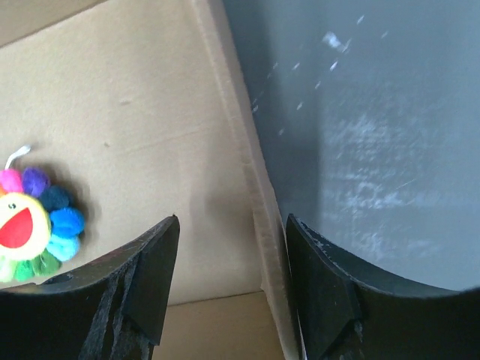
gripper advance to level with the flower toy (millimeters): 6
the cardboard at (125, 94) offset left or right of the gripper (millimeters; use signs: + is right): -60
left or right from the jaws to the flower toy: left
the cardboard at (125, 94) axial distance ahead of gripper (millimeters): 62
